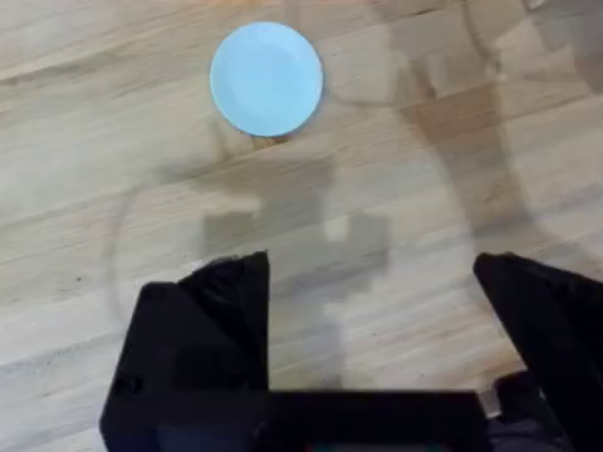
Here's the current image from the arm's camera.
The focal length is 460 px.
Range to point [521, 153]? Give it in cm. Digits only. 51.8
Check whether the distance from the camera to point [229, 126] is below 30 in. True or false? true
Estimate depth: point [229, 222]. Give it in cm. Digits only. 47.5
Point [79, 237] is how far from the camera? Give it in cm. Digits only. 45.4
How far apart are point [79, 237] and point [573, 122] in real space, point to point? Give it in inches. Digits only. 21.4
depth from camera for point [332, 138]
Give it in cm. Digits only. 48.7
